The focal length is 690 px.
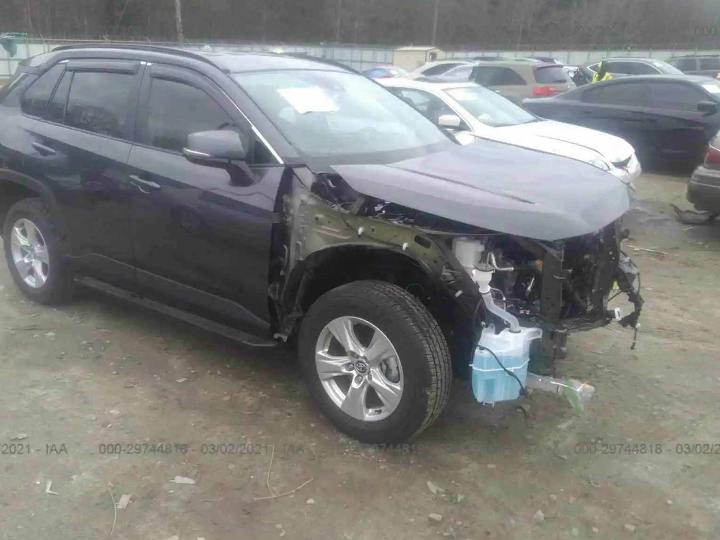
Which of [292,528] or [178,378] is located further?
[178,378]

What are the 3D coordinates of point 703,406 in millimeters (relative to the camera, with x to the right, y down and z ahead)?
(1959, 784, 4056)

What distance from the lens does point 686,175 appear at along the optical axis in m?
10.9

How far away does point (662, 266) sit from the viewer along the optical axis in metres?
6.57

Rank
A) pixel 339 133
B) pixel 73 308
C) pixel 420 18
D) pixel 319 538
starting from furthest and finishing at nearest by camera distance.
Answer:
pixel 420 18
pixel 73 308
pixel 339 133
pixel 319 538

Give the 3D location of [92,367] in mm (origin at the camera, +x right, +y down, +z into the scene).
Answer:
(-1669, 605, 4243)

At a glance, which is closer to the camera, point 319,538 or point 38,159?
point 319,538

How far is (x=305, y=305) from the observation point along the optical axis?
373 cm

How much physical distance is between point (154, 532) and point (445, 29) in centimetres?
5360

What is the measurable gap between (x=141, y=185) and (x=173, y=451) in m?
1.56

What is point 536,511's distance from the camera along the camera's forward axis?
3.10 meters

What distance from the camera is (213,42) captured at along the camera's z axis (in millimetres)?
48748

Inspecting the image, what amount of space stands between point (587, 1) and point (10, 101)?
187 ft

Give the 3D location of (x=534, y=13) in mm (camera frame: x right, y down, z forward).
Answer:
(13171, -19440, 53594)

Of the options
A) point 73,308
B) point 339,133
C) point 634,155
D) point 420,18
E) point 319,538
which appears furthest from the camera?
point 420,18

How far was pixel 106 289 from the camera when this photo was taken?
4549 mm

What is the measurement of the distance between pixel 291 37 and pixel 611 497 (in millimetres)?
52835

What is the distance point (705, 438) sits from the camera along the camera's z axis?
373 centimetres

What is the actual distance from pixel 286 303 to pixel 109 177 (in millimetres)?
1455

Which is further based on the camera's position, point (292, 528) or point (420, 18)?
point (420, 18)

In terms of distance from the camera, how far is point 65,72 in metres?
4.71

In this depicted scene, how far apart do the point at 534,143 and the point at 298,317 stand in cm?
488

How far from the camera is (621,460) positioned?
3508mm
